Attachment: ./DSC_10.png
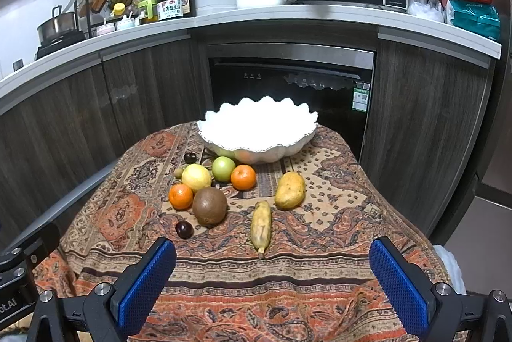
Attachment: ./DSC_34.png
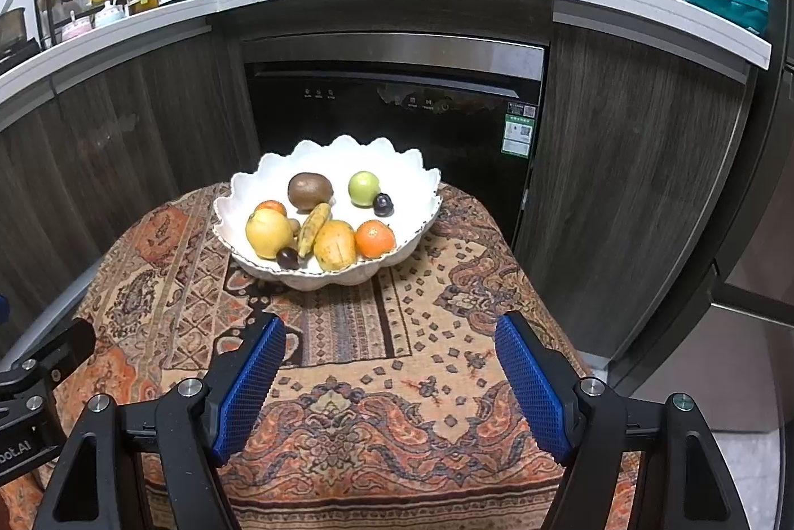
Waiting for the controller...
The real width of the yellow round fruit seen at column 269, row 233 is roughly 0.055 m.
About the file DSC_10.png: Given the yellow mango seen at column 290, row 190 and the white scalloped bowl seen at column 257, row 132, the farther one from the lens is the white scalloped bowl.
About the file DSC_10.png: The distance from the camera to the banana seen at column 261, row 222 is 0.341 m.
